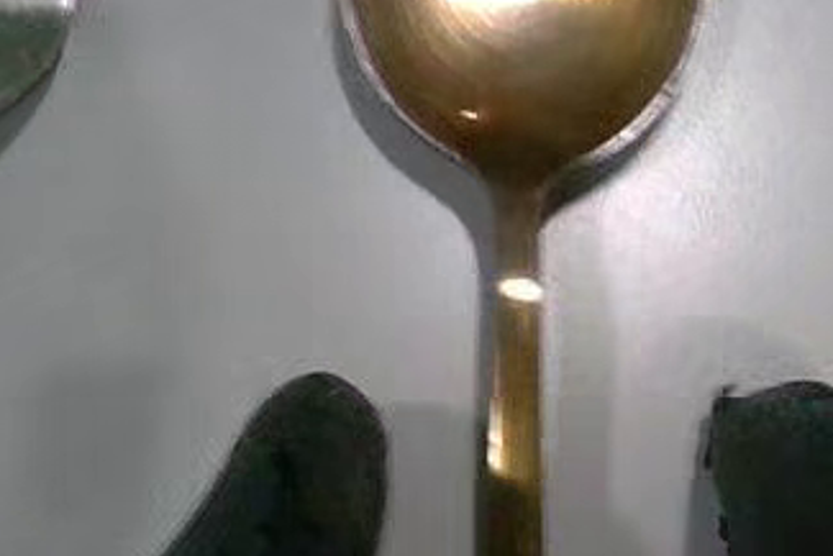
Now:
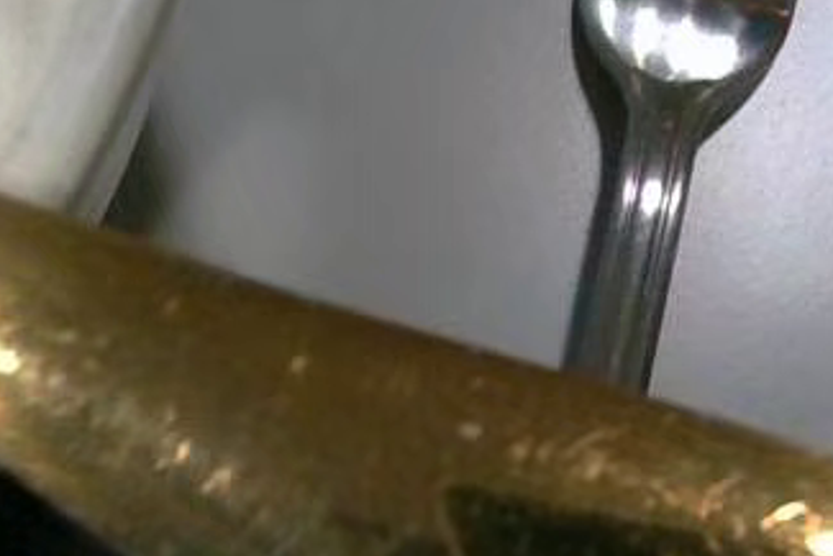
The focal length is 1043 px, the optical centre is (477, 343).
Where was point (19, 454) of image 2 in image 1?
out of view
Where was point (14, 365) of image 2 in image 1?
out of view
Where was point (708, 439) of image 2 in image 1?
moved
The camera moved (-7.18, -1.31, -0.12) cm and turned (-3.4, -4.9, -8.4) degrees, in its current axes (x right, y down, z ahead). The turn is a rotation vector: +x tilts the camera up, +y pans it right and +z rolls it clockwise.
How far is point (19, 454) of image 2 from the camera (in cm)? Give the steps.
Match in image 1: out of view, so can't triangulate
Estimated depth ≈ 5.9 cm
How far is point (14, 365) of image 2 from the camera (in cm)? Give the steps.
Match in image 1: out of view, so can't triangulate
Estimated depth ≈ 5.9 cm
